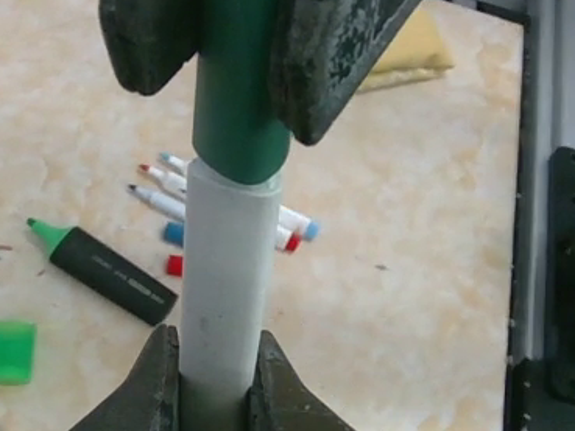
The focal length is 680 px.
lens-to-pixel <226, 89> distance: 7.4 cm
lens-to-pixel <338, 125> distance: 49.3 cm
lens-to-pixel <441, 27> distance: 58.2 cm
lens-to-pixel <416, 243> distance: 45.1 cm
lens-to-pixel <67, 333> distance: 35.9 cm
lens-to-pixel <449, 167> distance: 49.6 cm
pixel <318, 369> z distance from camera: 38.5 cm
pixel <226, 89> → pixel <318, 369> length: 32.8 cm
